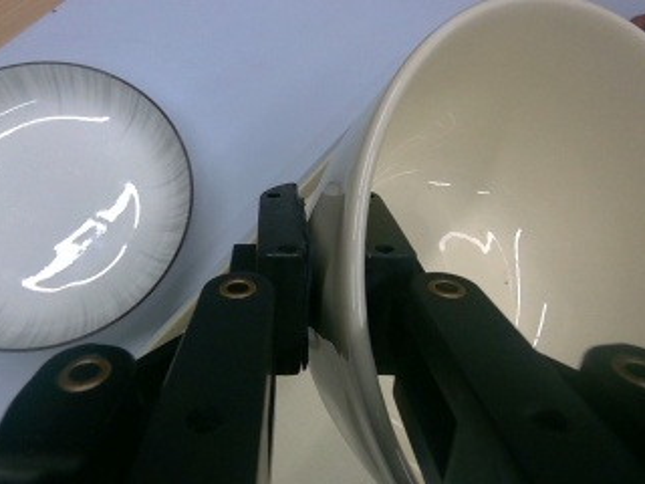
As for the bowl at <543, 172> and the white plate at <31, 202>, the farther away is the white plate.
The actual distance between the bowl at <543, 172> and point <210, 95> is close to 23 centimetres.
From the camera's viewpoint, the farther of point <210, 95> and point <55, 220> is point <210, 95>.
